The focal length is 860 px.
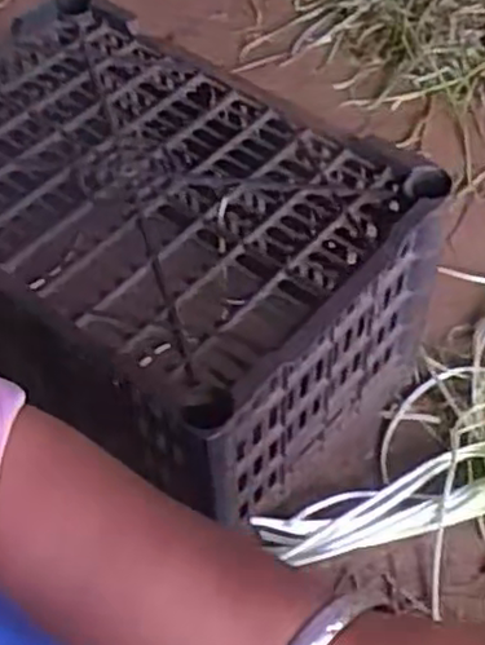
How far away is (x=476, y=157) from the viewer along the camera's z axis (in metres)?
1.201

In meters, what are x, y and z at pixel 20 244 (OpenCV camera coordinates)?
(-0.186, -0.065, 0.720)

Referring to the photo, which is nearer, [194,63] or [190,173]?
[190,173]

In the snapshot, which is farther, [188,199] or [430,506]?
[430,506]

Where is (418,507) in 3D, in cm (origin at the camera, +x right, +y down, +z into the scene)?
(17.6, 18.5, 86.0)

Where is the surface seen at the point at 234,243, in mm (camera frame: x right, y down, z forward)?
(-7, -67, 727)

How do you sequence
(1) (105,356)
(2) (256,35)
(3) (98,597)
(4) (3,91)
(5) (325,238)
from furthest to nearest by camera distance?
(2) (256,35) → (4) (3,91) → (5) (325,238) → (1) (105,356) → (3) (98,597)

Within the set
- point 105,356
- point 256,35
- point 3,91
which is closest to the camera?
point 105,356

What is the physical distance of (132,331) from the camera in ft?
2.188

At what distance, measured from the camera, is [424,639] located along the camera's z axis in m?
0.294

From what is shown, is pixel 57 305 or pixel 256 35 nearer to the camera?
pixel 57 305

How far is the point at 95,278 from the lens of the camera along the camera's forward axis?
695 mm

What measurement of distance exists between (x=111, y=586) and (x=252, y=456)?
0.397 meters

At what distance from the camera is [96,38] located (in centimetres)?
88.6

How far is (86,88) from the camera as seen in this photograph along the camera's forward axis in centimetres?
85.2

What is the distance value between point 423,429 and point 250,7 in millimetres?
808

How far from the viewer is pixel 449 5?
1.369 meters

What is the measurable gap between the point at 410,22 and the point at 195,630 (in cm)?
122.0

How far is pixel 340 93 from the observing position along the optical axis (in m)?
1.272

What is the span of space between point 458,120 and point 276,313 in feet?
2.310

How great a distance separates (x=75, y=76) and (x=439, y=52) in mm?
682

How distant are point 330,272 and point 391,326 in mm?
159

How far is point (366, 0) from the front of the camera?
139.0cm
